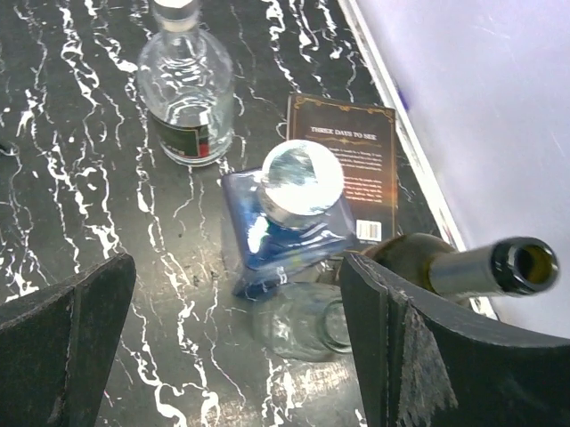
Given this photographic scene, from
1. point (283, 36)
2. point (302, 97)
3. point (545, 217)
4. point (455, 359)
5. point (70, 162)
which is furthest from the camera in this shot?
point (283, 36)

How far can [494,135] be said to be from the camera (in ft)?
1.47

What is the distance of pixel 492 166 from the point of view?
0.47m

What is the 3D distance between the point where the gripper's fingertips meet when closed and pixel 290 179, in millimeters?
41

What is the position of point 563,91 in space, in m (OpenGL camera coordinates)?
(0.248, 0.109, -0.361)

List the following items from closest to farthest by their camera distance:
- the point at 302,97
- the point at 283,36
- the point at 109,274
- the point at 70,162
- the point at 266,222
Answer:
1. the point at 109,274
2. the point at 266,222
3. the point at 70,162
4. the point at 302,97
5. the point at 283,36

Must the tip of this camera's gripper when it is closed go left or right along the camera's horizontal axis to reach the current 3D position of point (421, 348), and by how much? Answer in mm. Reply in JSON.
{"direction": "right", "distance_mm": 48}

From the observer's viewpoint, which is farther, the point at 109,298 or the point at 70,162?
the point at 70,162

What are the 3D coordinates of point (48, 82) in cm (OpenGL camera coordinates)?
(-30.4, 16.9, -47.4)

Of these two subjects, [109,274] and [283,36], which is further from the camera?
[283,36]

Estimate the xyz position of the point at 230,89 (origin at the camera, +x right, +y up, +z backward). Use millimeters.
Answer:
(-52, 118, -364)

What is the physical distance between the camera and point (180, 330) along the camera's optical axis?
0.43 metres

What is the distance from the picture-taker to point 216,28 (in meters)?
0.53

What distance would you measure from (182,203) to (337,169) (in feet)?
1.09

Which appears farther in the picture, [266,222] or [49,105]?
[49,105]

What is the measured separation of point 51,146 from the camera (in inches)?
17.86

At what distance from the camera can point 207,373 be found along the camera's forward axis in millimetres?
420

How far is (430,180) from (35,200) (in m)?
0.50

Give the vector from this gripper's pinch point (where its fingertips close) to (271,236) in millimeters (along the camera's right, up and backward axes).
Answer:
(12, 8, -37)

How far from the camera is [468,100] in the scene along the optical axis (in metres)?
0.47

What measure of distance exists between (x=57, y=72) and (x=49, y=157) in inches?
4.68

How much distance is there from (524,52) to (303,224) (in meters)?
0.35

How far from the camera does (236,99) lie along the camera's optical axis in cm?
50.8

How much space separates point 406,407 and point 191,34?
29.2 cm

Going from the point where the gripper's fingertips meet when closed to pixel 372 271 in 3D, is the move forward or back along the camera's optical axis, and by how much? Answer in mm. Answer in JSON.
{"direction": "back", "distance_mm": 23}

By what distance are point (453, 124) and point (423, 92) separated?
0.230 feet

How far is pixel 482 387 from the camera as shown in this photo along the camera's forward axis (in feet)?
0.21
